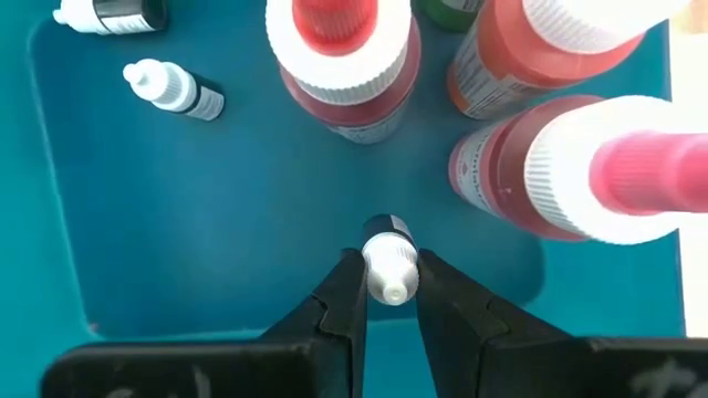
farther of the point at (54,297) and the point at (415,44)	The point at (54,297)
the point at (39,31) camera distance	17.4 cm
closest to lens, the point at (465,202) or the point at (543,22)	The point at (543,22)
